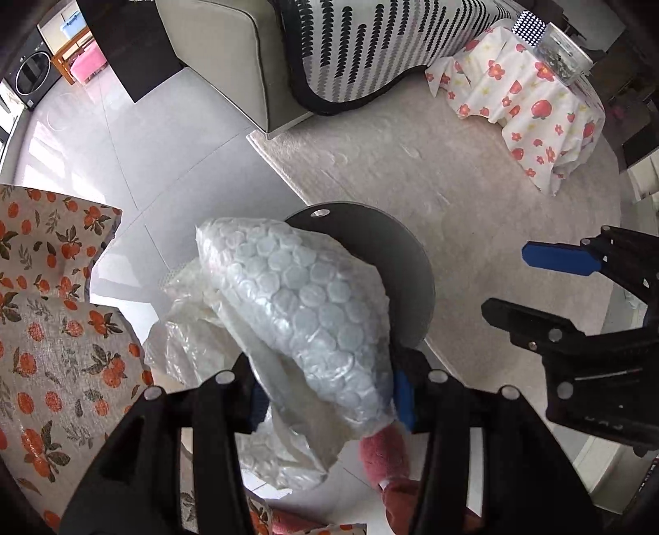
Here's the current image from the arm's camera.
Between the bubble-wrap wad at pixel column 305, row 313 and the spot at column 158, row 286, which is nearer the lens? bubble-wrap wad at pixel column 305, row 313
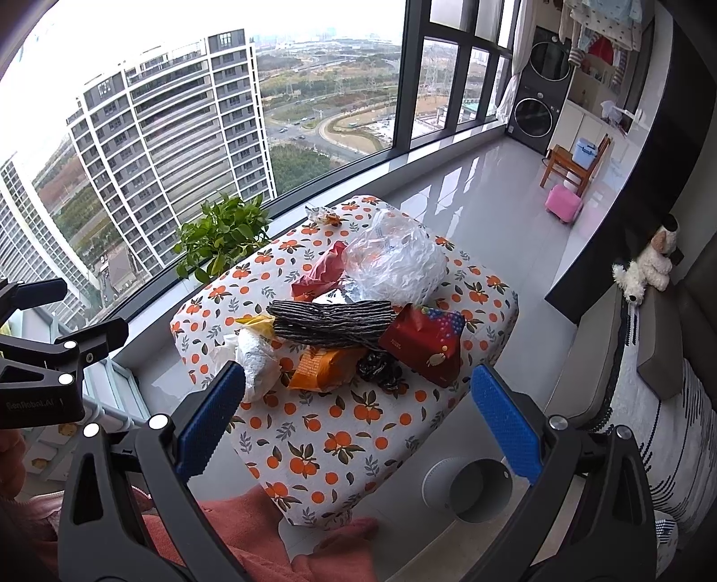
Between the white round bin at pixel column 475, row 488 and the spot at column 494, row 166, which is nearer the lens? white round bin at pixel column 475, row 488
